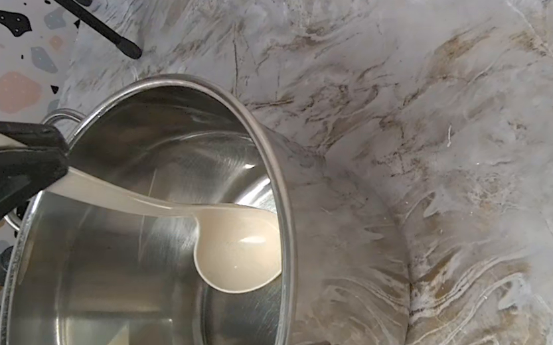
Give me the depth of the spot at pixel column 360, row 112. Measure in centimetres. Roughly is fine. 43 centimetres
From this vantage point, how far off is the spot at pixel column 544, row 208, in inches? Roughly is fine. 12 inches
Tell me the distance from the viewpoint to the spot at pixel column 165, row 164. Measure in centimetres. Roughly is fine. 42 centimetres
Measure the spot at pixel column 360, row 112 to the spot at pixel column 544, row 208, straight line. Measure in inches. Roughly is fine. 8 inches
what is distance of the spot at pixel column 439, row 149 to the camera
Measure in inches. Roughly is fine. 14 inches
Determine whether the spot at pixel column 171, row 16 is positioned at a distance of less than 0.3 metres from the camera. no
